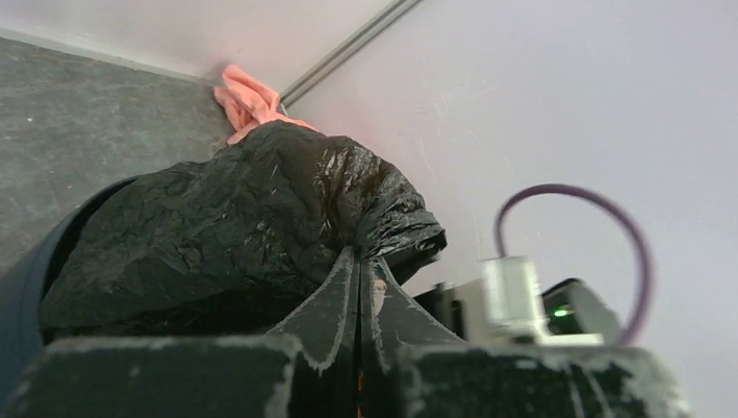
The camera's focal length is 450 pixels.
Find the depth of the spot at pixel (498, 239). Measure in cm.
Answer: Roughly 84.0 centimetres
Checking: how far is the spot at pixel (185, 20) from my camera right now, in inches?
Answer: Roughly 28.2 inches
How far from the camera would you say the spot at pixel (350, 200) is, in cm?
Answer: Roughly 16.5 centimetres
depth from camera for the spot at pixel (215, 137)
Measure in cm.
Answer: Roughly 80.2 centimetres
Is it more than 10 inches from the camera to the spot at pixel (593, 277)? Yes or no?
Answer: Yes
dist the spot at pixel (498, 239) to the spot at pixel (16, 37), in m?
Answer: Roughly 0.806 metres
